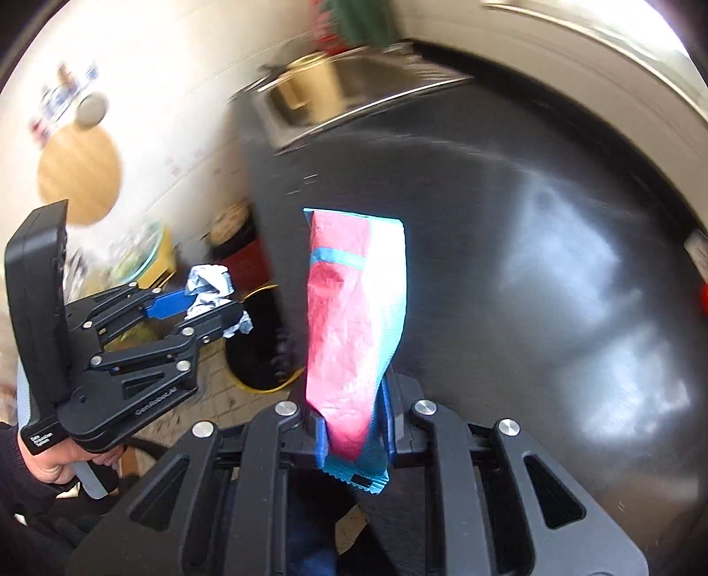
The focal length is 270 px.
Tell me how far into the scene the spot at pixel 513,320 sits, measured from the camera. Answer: approximately 19.3 cm
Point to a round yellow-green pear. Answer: not in this picture
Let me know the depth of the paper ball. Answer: approximately 17.9 cm
